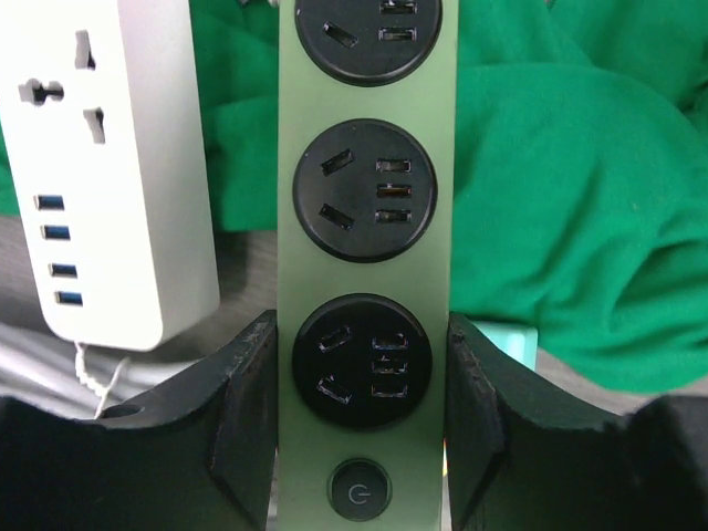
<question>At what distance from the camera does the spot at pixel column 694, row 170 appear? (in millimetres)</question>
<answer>185</answer>
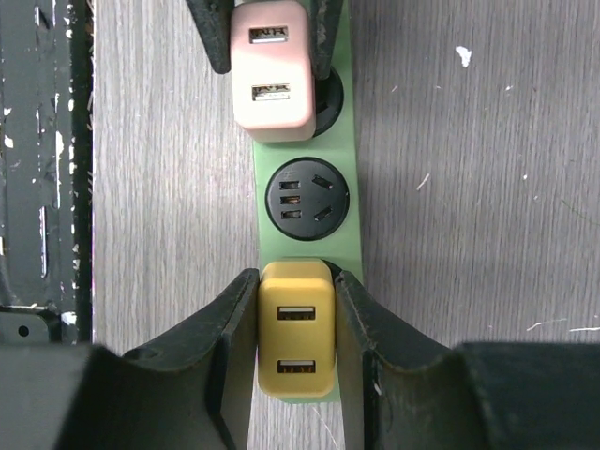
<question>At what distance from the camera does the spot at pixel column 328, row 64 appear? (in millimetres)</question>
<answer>136</answer>
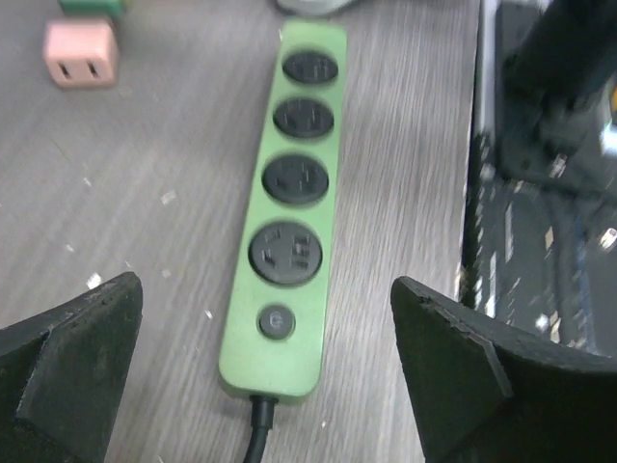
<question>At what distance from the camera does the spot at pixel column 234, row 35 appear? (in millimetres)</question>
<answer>321</answer>
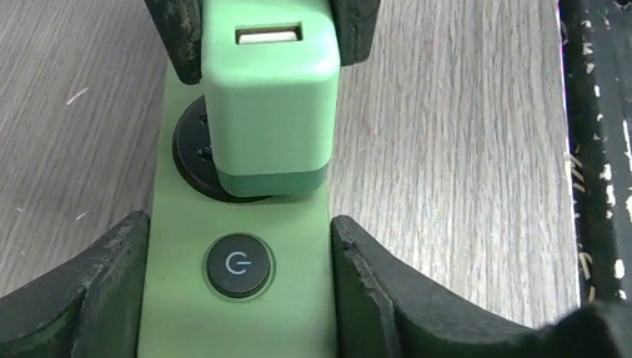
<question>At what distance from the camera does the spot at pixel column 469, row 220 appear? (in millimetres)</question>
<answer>181</answer>
